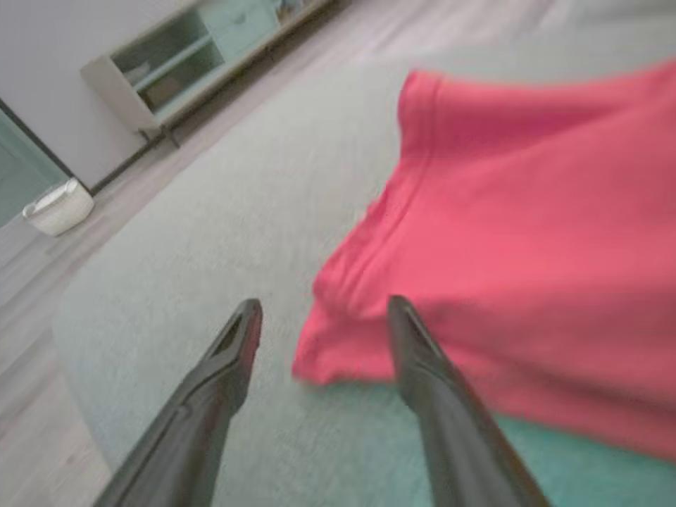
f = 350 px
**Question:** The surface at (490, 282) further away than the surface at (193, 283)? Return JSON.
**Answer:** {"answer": false}

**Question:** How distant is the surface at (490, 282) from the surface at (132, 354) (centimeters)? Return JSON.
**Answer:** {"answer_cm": 24.9}

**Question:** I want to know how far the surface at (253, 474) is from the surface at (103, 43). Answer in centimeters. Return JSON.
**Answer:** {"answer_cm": 225.8}

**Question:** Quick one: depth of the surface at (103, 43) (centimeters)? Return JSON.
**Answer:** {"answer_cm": 172.1}

